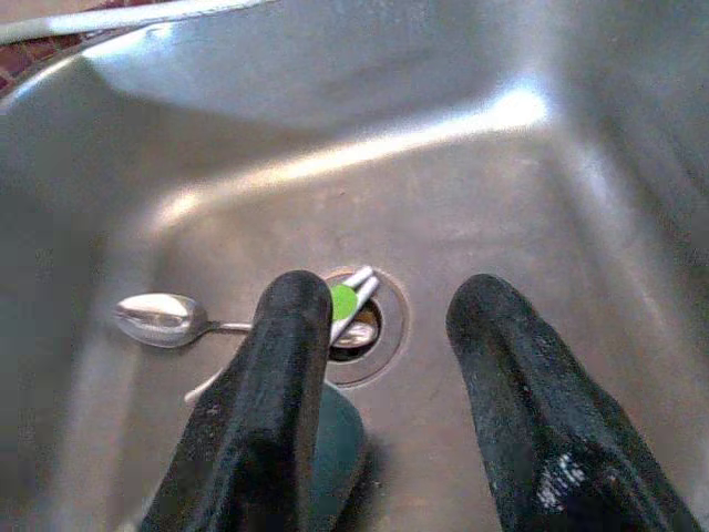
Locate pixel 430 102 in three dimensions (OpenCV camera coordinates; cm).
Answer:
(5.1, -11.1, 30.7)

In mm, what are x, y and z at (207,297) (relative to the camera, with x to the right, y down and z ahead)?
(-109, 25, 326)

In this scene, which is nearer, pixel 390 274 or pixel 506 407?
pixel 506 407

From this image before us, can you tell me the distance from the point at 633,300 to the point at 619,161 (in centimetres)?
8.7

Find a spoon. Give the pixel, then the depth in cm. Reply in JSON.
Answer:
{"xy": [160, 320], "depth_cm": 30.4}

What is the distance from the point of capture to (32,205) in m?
0.277

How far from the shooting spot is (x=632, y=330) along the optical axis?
0.235 metres

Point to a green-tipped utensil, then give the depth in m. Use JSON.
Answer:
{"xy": [345, 299], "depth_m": 0.292}

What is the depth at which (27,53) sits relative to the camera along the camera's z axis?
267mm

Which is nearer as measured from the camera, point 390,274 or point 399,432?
point 399,432

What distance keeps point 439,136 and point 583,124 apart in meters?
0.094

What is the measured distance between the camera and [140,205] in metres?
0.334

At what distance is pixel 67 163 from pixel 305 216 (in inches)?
6.33

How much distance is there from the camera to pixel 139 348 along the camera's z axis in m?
0.310

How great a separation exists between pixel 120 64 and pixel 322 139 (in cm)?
13.6

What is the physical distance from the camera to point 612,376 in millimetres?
230

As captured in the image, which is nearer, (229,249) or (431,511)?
(431,511)

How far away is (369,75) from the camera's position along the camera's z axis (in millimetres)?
287

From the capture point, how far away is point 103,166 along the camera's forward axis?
307mm
